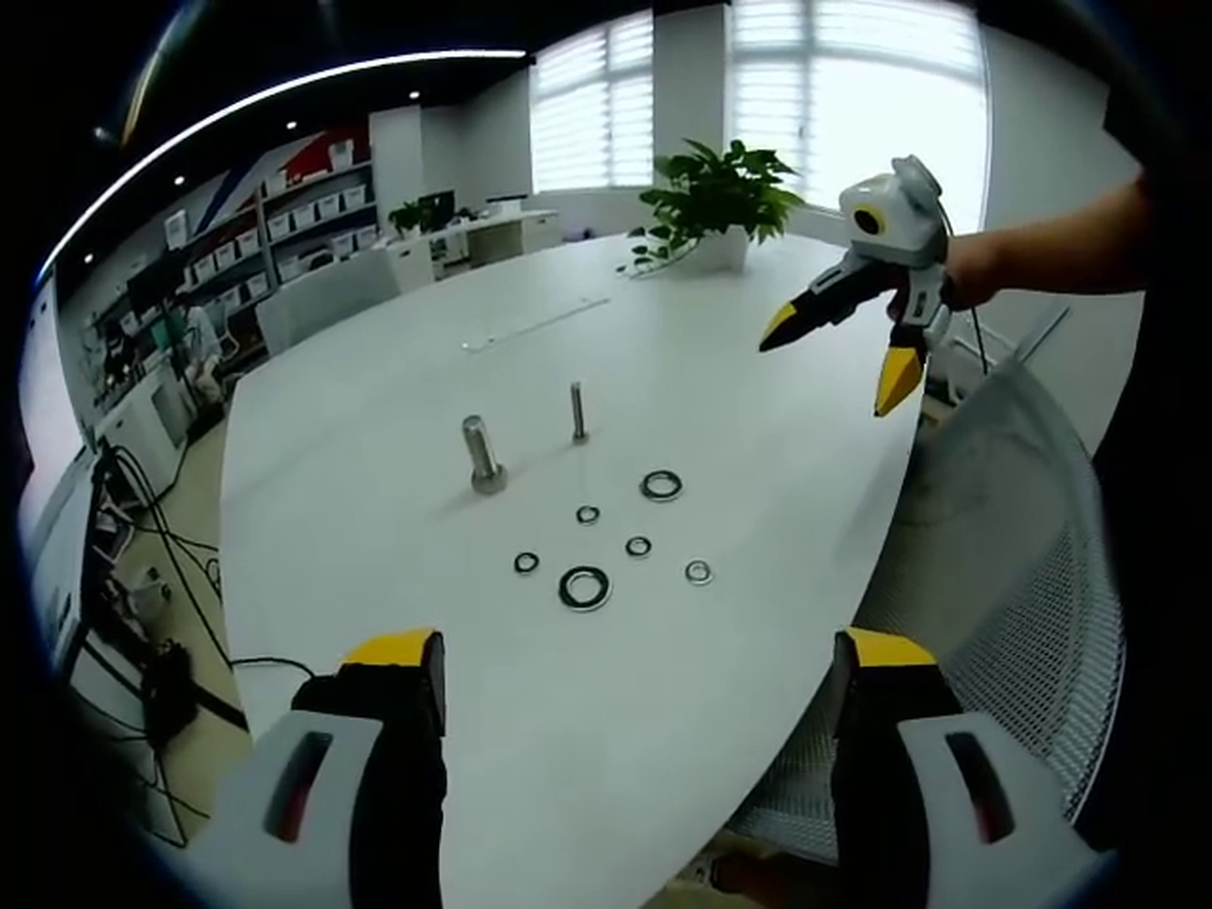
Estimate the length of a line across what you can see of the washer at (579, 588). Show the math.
Physical span ≈ 3.5 cm
Edges: (559, 588), (610, 588)
Apparent span = 610 − 559 = 51 px
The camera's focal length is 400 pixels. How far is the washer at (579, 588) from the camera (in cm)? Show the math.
Distance from the camera = focal length × physical span ÷ apparent span = 400 × 3.5 ÷ 51 = 27.5 cm
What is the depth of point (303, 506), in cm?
31.0
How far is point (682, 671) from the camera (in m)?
0.215
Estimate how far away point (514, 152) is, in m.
3.116
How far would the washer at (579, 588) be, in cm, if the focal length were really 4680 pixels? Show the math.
Distance from the camera = focal length × physical span ÷ apparent span = 4680 × 3.5 ÷ 51 = 321.2 cm
